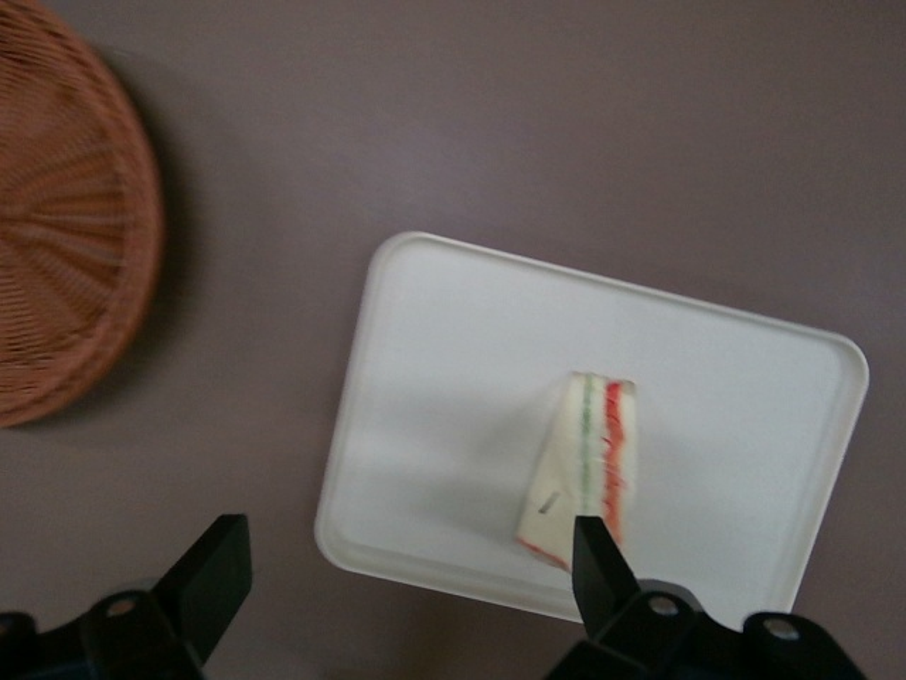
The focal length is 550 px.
If the end effector travels 110 mm straight along where it's pointed, does it stop short of the basket at x=79, y=194? (yes/no)
Answer:
yes
Could you work out how far sideways the hand needs to shift to line up with the basket at x=79, y=194?
Answer:
left: 254 mm
My hand camera: how far up or down to the basket at x=79, y=194 from my aim?
Answer:
up: 122 mm
